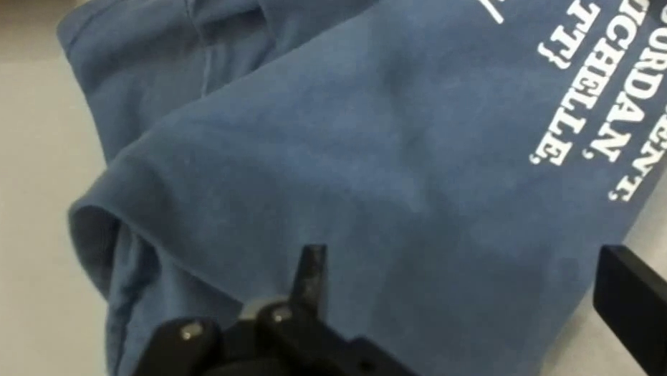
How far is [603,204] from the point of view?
18.0 cm

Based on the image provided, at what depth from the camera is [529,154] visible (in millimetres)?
184

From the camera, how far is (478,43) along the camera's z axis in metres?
0.18

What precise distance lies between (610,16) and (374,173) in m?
0.10

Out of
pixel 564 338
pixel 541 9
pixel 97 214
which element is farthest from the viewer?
pixel 564 338

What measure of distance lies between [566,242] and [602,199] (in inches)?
0.77

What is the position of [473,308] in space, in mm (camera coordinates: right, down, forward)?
(53, 45, 196)

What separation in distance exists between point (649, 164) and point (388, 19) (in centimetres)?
10.5

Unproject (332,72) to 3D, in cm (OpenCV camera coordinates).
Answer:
(0.0, -4.3, 19.7)

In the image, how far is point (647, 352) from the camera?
0.420ft

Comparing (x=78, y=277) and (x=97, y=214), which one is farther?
(x=78, y=277)

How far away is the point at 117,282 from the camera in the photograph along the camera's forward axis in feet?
0.73

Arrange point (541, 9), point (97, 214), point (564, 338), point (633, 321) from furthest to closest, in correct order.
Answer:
point (564, 338) → point (97, 214) → point (541, 9) → point (633, 321)

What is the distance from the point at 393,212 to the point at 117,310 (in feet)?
0.41

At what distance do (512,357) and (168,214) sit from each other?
0.466 feet

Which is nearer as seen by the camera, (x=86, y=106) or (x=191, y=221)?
(x=191, y=221)

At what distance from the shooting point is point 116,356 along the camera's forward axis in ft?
0.76

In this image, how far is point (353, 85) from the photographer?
0.639ft

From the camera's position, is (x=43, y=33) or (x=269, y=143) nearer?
(x=269, y=143)

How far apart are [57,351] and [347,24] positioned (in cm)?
31.5

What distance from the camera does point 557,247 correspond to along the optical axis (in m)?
0.19

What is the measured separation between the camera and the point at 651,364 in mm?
127

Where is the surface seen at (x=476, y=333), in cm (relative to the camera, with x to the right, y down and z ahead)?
(5.5, 5.6, 19.8)
